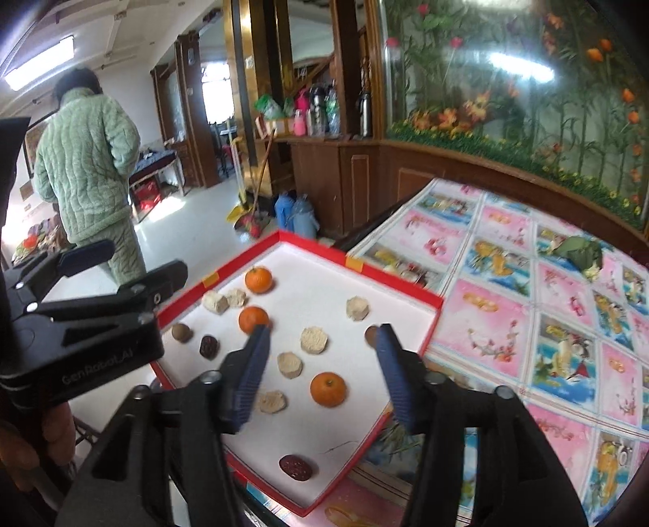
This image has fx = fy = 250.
How far is the point at (x=267, y=420) from where the picture was taken? I need it in m.
Estimated at 0.19 metres.

What is the distance between the camera and the point at (x=251, y=142)? I need it in m.
1.92 metres from the camera.

Range to the point at (x=188, y=221)? I need it in m.
It's about 2.44 metres away.

i need the depth for the point at (x=153, y=303)
I need it in m.
0.10 metres, roughly.

How far back from the point at (x=402, y=457) is the point at (x=196, y=168) along the optical axis? I need it in m.
My estimate is 3.05 metres.

Report the depth value at the point at (x=385, y=200). I need it in m.
It's 1.54 metres away.

